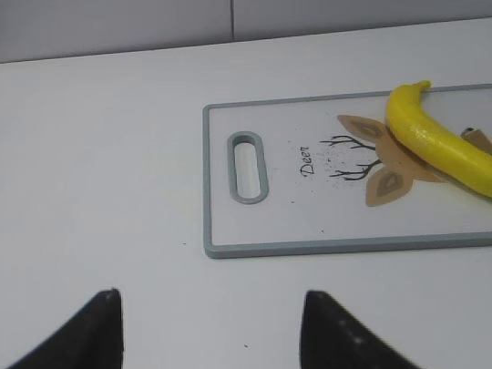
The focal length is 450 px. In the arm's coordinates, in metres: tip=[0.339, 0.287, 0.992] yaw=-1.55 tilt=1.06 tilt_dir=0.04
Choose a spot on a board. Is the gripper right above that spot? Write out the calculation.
Board: pixel (292, 220)
Spot straight below the gripper: below the image
Error right in the image ≈ 0.076 m
Error up in the image ≈ 0.215 m
Image right, in the arm's axes = (cos(yaw), sin(yaw)) = (cos(-1.55), sin(-1.55)) = (0.021, -1.000)
Image up, in the arm's axes = (-sin(yaw), cos(yaw)) = (1.000, 0.021)
Move = error right × image right + error up × image up = 0.076 × (0.021, -1.000) + 0.215 × (1.000, 0.021) = (0.217, -0.071) m
Goal = tip + move = (0.339, 0.287) + (0.217, -0.071) = (0.556, 0.216) m
Length of the move = √(0.217² + (-0.071)²) = 0.228 m
Lined up (within 0.02 m)? 0.228 ≥ 0.02, so no
